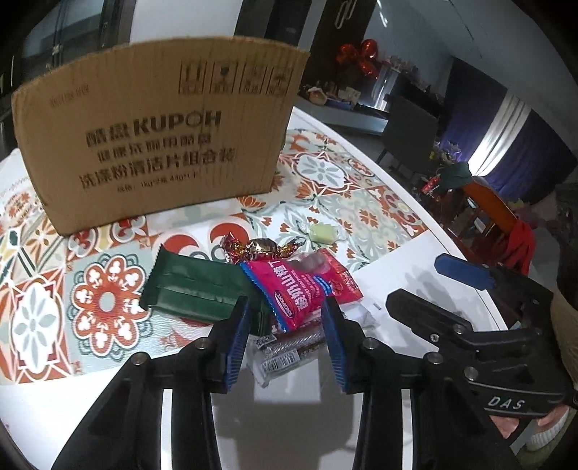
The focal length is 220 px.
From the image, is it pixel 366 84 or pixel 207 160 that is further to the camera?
pixel 366 84

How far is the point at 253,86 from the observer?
0.416 ft

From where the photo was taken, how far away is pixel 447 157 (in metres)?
1.803

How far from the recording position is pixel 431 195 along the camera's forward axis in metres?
0.501

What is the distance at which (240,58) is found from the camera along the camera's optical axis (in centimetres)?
10.4

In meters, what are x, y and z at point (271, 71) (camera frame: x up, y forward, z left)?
(0.124, 0.122, 0.011)

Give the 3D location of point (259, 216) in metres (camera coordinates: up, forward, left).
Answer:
(0.028, 0.209, 0.025)

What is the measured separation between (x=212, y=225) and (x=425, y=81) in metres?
4.251

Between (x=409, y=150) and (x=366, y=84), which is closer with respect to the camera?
(x=409, y=150)

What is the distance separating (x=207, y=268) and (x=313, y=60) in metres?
2.597

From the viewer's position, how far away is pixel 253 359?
0.398ft

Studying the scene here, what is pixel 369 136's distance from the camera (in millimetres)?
2745

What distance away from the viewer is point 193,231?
0.587 feet

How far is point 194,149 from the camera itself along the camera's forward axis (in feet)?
0.490

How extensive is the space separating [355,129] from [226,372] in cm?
288.2

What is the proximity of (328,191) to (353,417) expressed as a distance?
23.9cm

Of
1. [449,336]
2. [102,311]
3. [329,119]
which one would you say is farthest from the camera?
[329,119]
